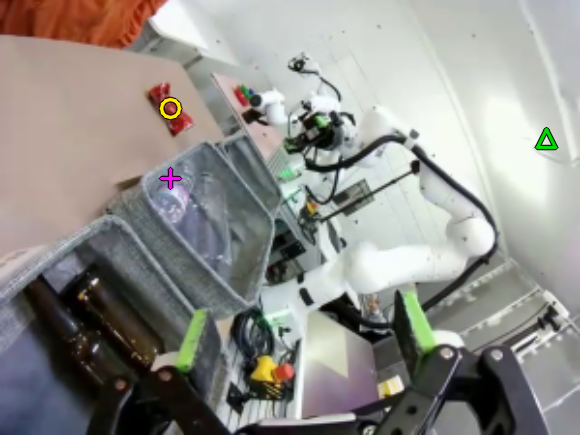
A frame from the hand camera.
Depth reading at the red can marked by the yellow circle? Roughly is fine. roughly 65 cm
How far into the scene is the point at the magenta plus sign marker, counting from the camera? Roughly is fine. roughly 56 cm
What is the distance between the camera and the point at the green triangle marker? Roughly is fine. roughly 182 cm
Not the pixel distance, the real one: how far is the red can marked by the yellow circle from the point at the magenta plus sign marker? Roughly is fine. roughly 20 cm
